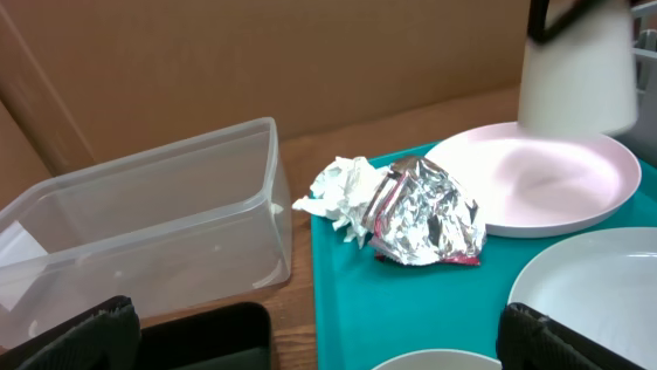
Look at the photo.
[request] What's the camera's distance to the spot at (20, 293)? Answer in centimetres. Round it.
[reply] From the lens, the spot at (20, 293) is about 31 cm away.
[request] What's the camera's distance to the spot at (251, 272)? Answer in centimetres. Round it.
[reply] From the lens, the spot at (251, 272) is about 33 cm away.
[request] What's the camera's distance to the spot at (476, 255)? Answer in centimetres. Round it.
[reply] From the lens, the spot at (476, 255) is about 30 cm away.
[request] What's the camera's distance to the spot at (534, 258)? Answer in centimetres. Round it.
[reply] From the lens, the spot at (534, 258) is about 27 cm away.
[request] What's the camera's distance to the spot at (13, 149)? Answer in centimetres. Round it.
[reply] From the lens, the spot at (13, 149) is about 64 cm away.
[request] What's the camera's distance to the spot at (304, 152)? Answer in centimetres. Round it.
[reply] From the lens, the spot at (304, 152) is about 57 cm away.
